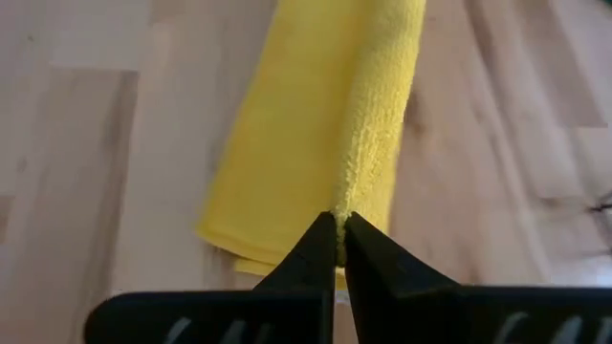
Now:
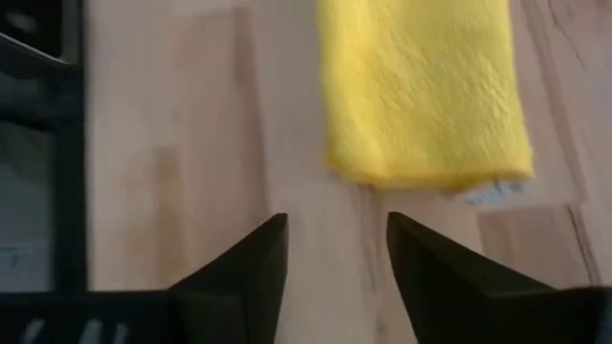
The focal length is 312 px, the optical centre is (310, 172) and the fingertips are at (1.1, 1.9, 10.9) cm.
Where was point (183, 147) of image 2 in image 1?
[22, 197]
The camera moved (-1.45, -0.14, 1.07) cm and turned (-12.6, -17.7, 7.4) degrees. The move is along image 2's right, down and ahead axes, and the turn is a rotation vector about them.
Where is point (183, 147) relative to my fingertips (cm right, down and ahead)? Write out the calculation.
Match in image 1: (22, 197)
Lens distortion: small, but the shift is too small to rely on once the turn is undone
Estimated depth ≈ 15.2 cm
Right of the camera = (x - centre x) × depth / focal length = (183 - 310) × 15.2 / 312 = -6.2 cm
Down from the camera = (y - centre y) × depth / focal length = (147 - 172) × 15.2 / 312 = -1.2 cm
From the fingertips = (right, down, depth) - fingertips = (-6.2, -1.2, 15.2) - (1.1, 1.9, 10.9) = (-7.3, -3.1, 4.3) cm
Between the fingers? no
